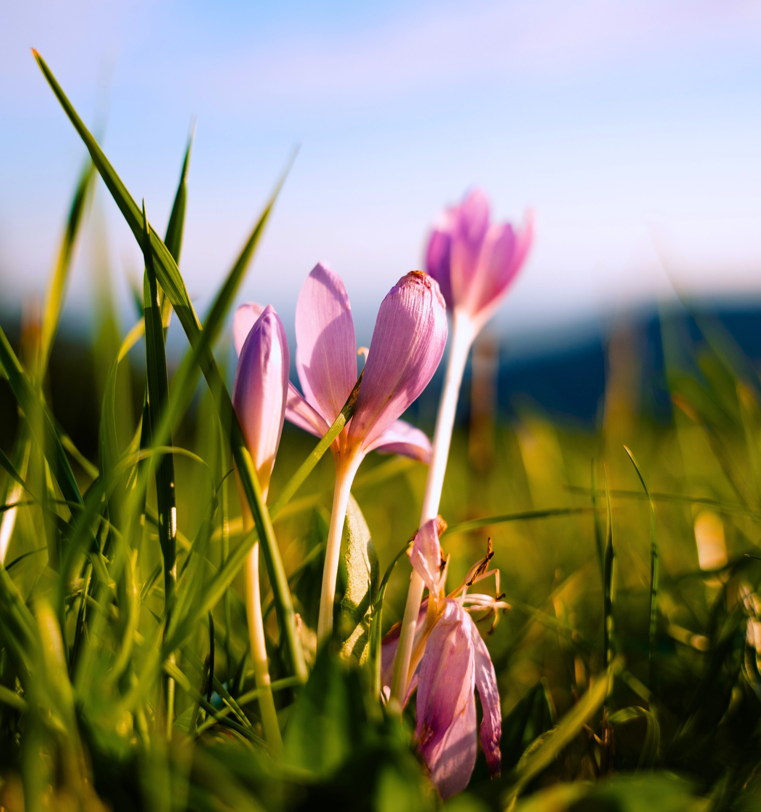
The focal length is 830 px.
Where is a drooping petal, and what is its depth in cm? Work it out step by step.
Pixel: (448, 702)
Edge pixels: (446, 796), (449, 598)
Span in pixels = √((449 − 446)² + (796 − 598)²) = 198 px
True span ≈ 4.7 cm
Distance = focal length × true span ÷ span in pixels = 830 × 4.7 ÷ 198 = 19.7 cm
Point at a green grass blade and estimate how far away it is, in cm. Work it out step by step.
Pixel: (209, 373)
Edge pixels: (39, 56), (302, 675)
Span in pixels = √((302 − 39)² + (675 − 56)²) = 673 px
True span ≈ 15.5 cm
Distance = focal length × true span ÷ span in pixels = 830 × 15.5 ÷ 673 = 19.1 cm
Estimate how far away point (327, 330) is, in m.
0.208
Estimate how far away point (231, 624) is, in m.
0.305
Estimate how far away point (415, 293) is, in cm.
19.8
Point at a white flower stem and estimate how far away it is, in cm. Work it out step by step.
Pixel: (433, 491)
Edge pixels: (397, 705), (466, 316)
Span in pixels = √((466 − 397)² + (705 − 316)²) = 395 px
True span ≈ 11.1 cm
Distance = focal length × true span ÷ span in pixels = 830 × 11.1 ÷ 395 = 23.3 cm
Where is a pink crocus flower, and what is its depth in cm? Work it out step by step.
Pixel: (472, 303)
Edge pixels: (395, 701), (484, 197)
Span in pixels = √((484 − 395)² + (701 − 197)²) = 512 px
True span ≈ 17.2 cm
Distance = focal length × true span ÷ span in pixels = 830 × 17.2 ÷ 512 = 27.9 cm
